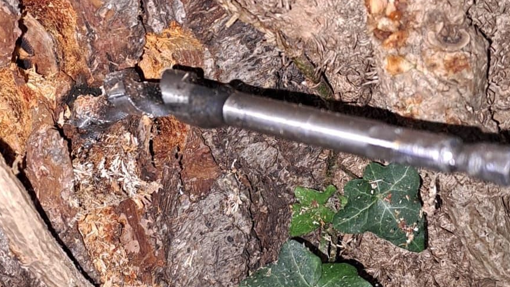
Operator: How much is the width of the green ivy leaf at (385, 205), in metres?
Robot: 0.040 metres
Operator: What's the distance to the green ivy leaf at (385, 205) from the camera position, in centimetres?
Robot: 36.8 centimetres
